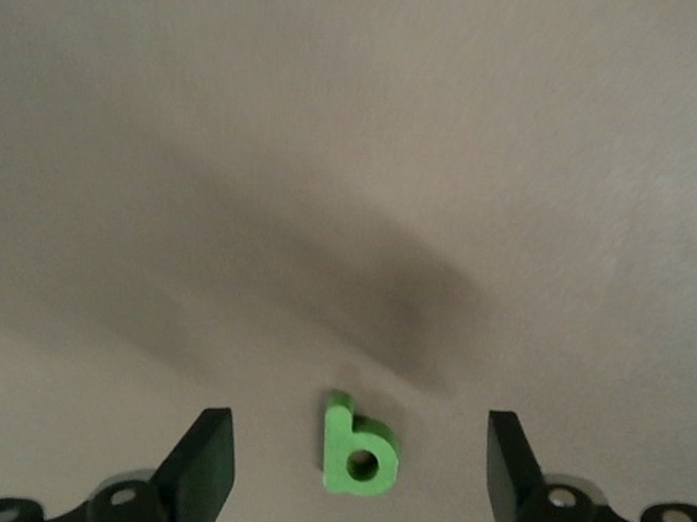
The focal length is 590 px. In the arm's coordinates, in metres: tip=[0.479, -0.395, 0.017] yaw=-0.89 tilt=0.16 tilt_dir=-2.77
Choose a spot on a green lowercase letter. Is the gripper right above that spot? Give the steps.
Green lowercase letter: pixel (358, 448)
Spot straight below the gripper: (365, 418)
Error right in the image ≈ -0.002 m
Error up in the image ≈ -0.009 m
Image right, in the arm's axes = (cos(yaw), sin(yaw)) = (cos(-0.89), sin(-0.89)) = (0.629, -0.777)
Image up, in the arm's axes = (-sin(yaw), cos(yaw)) = (0.777, 0.629)
Move = error right × image right + error up × image up = -0.002 × (0.629, -0.777) + (-0.009) × (0.777, 0.629) = (-0.008, -0.004) m
Target = tip + move = (0.479, -0.395) + (-0.008, -0.004) = (0.471, -0.399) m
Distance to move = √((-0.008)² + (-0.004)²) = 0.009 m
Lined up (within 0.02 m)? 0.009 < 0.02, so yes
